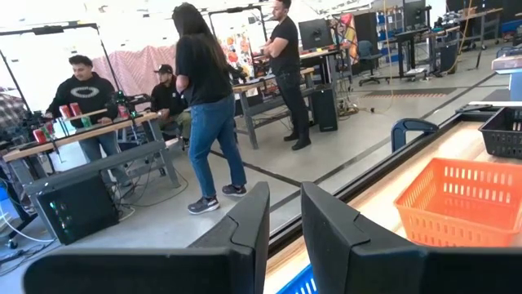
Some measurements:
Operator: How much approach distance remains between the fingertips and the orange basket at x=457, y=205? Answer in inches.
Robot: Around 9.1 in forward.
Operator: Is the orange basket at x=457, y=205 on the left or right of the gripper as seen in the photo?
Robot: From what I can see, right.
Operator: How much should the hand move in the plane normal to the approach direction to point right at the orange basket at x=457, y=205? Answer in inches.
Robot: You'd move 10.6 in right and 5.9 in down.
